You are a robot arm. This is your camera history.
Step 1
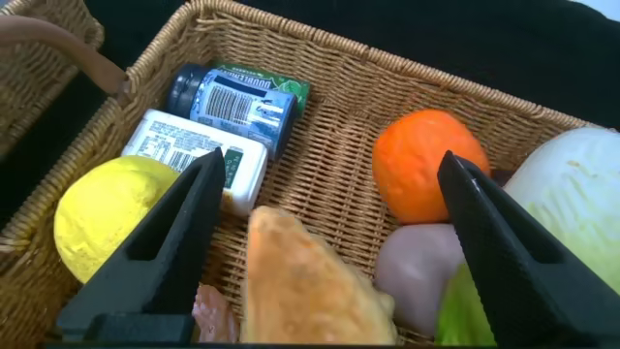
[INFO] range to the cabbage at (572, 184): 12.9cm.
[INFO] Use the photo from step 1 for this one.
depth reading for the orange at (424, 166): 19.1cm.
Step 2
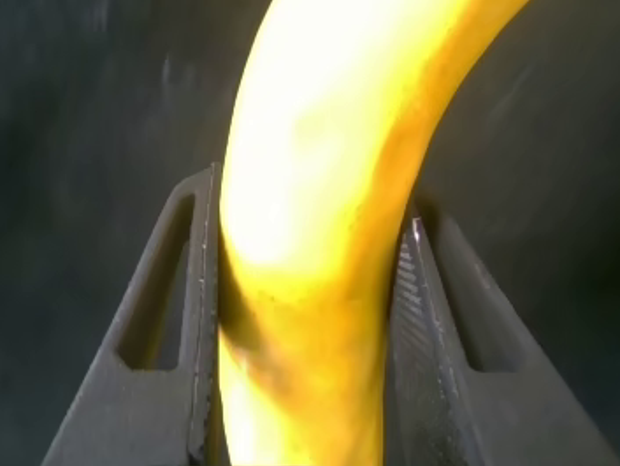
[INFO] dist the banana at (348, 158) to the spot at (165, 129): 21.1cm.
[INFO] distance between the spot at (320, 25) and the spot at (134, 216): 22.4cm.
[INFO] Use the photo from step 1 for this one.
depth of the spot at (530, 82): 34.3cm.
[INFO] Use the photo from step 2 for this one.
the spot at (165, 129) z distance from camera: 28.4cm.
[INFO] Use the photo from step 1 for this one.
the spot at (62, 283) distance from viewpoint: 16.8cm.
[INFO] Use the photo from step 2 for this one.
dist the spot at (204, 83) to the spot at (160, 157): 4.4cm.
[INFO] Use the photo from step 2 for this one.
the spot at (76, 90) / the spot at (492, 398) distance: 29.5cm.
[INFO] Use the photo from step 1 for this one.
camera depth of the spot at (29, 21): 13.2cm.
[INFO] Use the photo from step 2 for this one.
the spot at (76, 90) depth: 30.8cm.
